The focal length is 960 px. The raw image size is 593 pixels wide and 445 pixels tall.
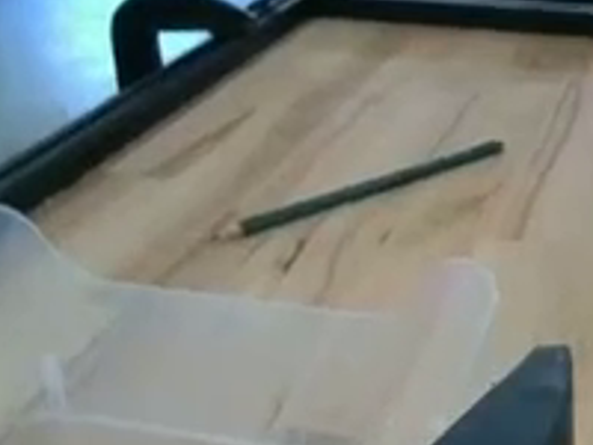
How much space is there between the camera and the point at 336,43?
0.747 m

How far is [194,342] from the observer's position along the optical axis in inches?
16.33

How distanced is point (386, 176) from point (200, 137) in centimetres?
13.2

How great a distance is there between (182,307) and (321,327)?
0.211ft

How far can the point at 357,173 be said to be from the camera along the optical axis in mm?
541

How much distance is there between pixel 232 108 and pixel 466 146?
0.162m

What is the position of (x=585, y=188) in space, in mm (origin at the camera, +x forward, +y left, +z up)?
(500, -154, 18)

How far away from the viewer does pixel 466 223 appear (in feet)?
1.574

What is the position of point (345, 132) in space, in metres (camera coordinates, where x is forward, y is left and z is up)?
(0.593, -0.031, 0.055)

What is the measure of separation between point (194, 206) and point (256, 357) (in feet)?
0.473

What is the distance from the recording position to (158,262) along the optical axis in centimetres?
47.9

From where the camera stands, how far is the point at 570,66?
2.185 feet

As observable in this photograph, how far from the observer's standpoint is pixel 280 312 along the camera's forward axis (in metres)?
0.427

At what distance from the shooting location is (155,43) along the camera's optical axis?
0.736 metres

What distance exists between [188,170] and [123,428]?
0.715ft

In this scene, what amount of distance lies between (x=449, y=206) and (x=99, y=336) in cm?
18.0

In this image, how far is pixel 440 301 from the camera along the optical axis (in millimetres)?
420

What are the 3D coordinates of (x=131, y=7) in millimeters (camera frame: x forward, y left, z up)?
(727, 110, 151)
